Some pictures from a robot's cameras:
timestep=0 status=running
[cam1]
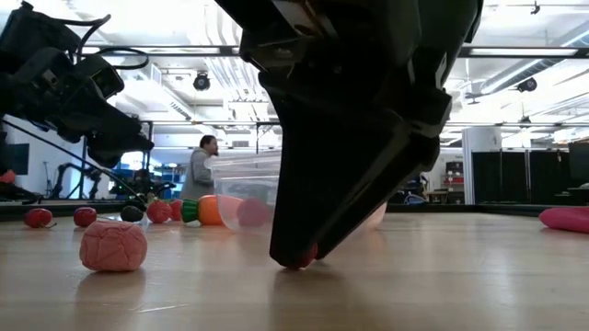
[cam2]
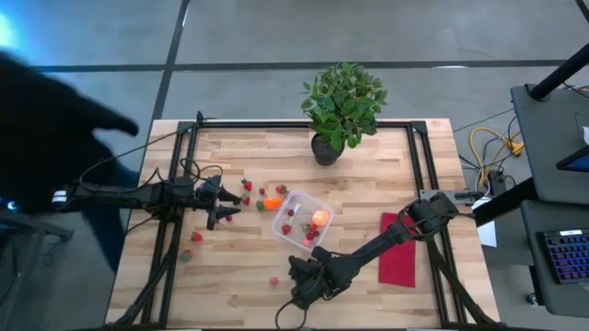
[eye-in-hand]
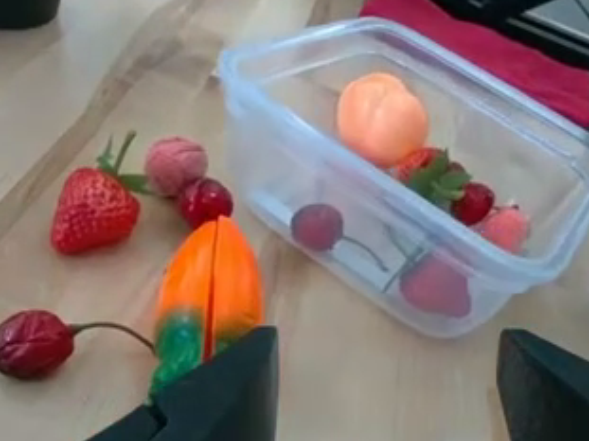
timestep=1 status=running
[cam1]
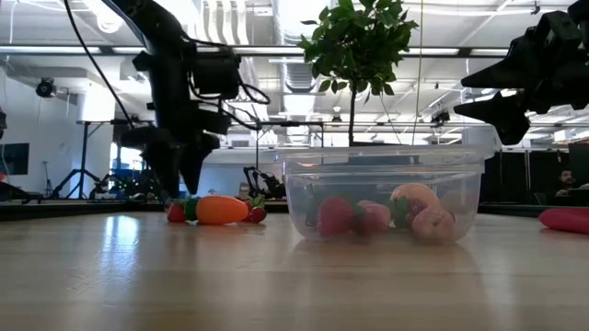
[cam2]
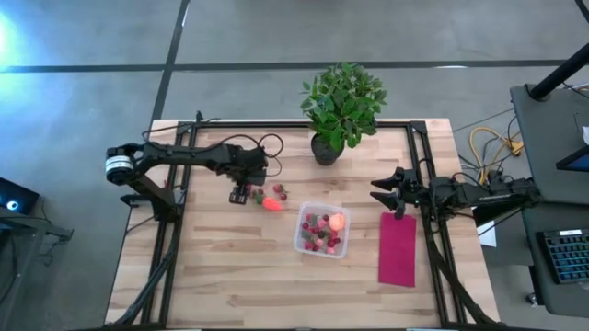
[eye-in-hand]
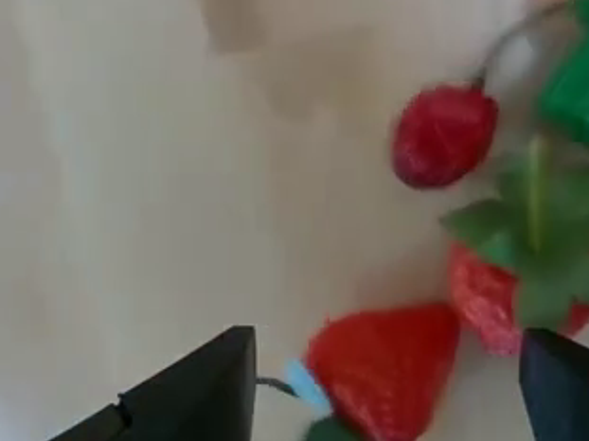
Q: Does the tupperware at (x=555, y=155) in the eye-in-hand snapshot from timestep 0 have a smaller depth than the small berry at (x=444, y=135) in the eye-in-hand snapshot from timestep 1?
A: Nope
